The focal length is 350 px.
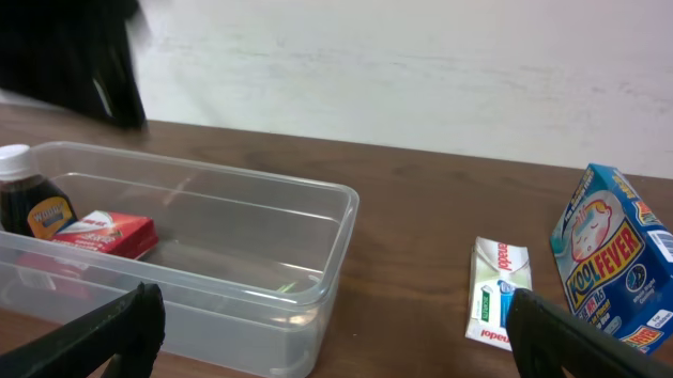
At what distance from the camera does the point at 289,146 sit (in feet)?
1.956

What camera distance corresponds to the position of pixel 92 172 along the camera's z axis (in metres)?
0.343

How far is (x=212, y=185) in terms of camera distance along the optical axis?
1.060ft

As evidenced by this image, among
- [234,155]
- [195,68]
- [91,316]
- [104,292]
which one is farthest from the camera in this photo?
[195,68]

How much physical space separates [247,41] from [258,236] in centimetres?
37.8

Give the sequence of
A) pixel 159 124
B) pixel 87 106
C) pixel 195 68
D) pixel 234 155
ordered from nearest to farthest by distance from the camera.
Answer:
pixel 87 106
pixel 234 155
pixel 195 68
pixel 159 124

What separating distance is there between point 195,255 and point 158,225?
5.3cm

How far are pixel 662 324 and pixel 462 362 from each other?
133mm

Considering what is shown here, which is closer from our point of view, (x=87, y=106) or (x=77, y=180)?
(x=87, y=106)

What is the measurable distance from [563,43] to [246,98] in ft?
1.661

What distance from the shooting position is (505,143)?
581 mm

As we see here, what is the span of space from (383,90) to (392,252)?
0.304 meters

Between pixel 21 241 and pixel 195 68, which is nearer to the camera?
pixel 21 241

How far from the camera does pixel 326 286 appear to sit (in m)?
0.203

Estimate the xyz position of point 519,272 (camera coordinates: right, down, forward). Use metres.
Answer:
(0.165, 0.076, 0.312)

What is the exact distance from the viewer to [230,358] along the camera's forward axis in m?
0.244

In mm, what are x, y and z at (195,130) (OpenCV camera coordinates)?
(-260, -107, 635)

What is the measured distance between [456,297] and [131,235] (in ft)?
1.002

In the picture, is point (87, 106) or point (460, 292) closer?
point (87, 106)

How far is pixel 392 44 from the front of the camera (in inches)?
21.05

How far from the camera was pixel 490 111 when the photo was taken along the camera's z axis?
1.833ft

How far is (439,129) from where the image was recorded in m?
0.589

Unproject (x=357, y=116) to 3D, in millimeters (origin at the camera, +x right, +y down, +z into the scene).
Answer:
(37, -125, 603)
